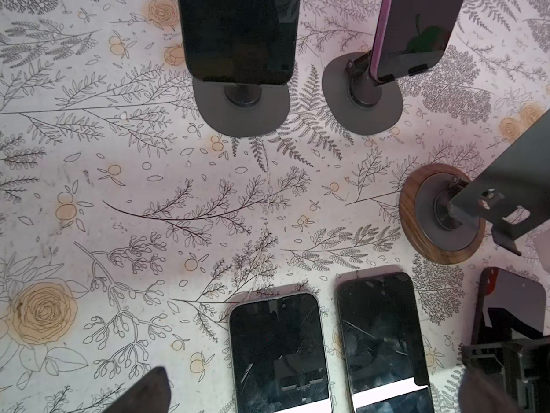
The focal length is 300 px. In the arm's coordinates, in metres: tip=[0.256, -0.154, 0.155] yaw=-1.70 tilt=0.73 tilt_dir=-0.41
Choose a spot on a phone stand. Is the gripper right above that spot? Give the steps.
Phone stand: at (547, 160)
Spot straight below the gripper: (268, 329)
Gap right in the image ≈ 0.164 m
Gap up in the image ≈ 0.102 m
Image right, in the arm's axes = (cos(yaw), sin(yaw)) = (cos(-1.70), sin(-1.70)) = (-0.129, -0.992)
Image up, in the arm's axes = (-sin(yaw), cos(yaw)) = (0.992, -0.129)
Move = gap right × image right + gap up × image up = 0.164 × (-0.129, -0.992) + 0.102 × (0.992, -0.129) = (0.080, -0.176) m
Target = tip + move = (0.256, -0.154) + (0.080, -0.176) = (0.336, -0.330) m
Distance to move = √(0.080² + (-0.176)²) = 0.193 m
Lined up (within 0.02 m)? 0.193 ≥ 0.02, so no
